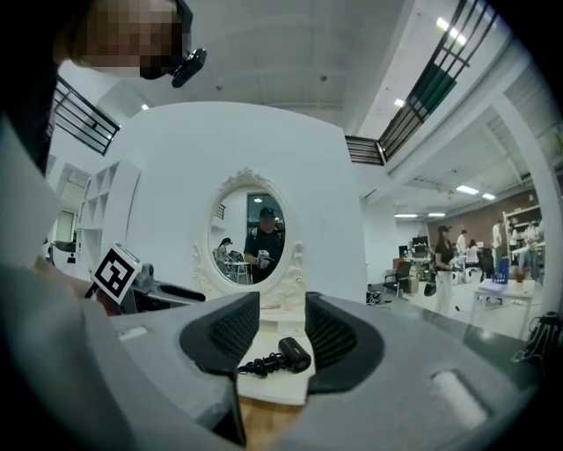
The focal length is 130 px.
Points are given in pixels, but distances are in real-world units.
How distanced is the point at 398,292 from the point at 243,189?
3985 millimetres

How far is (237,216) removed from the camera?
30.78 inches

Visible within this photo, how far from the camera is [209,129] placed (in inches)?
35.23

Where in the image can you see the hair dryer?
(286, 354)

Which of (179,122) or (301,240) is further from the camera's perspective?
(179,122)

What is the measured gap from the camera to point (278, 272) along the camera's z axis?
0.65m

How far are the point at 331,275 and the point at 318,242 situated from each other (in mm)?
190

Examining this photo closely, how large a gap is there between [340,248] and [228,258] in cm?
64.4

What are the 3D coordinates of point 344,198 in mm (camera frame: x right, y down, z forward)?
(370, -160, 739)

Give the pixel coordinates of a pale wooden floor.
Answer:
(263, 424)

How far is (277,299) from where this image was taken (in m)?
0.62

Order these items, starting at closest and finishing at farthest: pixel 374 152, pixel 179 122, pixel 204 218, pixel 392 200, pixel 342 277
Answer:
pixel 342 277
pixel 204 218
pixel 179 122
pixel 374 152
pixel 392 200

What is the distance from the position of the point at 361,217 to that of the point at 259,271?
26.14 inches

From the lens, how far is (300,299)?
60.8 cm

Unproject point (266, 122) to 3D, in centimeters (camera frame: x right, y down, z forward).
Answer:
(-12.8, -79.8, 87.4)

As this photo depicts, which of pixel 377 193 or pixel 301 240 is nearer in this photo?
pixel 301 240

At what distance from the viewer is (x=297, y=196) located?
0.74 meters

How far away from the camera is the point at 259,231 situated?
2.463ft

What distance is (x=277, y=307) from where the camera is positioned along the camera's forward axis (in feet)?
1.96
